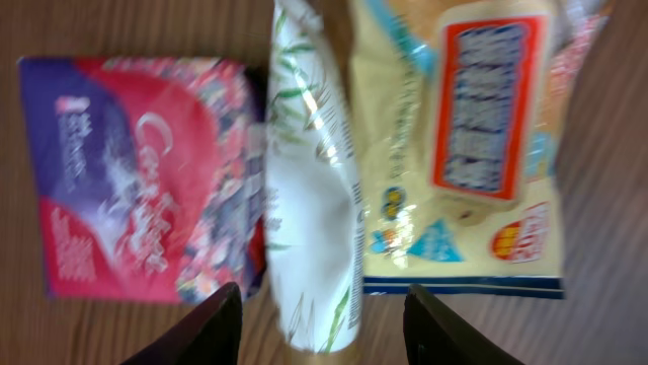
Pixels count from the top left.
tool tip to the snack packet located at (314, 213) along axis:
7 cm
